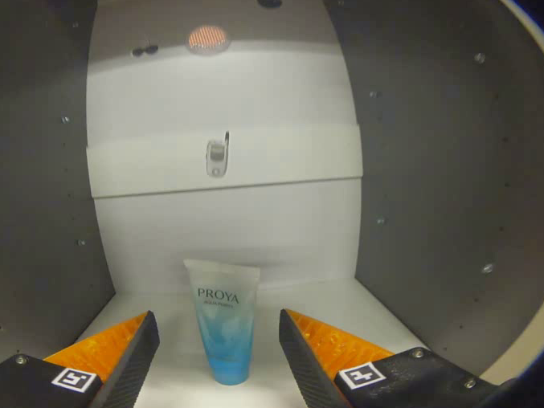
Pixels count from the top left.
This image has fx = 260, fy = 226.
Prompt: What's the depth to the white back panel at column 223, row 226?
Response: Roughly 12.2 in from the viewpoint.

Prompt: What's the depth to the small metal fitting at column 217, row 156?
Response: Roughly 11.5 in from the viewpoint.

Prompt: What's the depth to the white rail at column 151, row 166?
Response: Roughly 11.2 in from the viewpoint.

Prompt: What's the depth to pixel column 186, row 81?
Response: Roughly 10.8 in from the viewpoint.

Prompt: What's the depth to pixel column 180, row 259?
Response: Roughly 12.3 in from the viewpoint.

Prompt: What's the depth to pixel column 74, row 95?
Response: Roughly 9.0 in from the viewpoint.

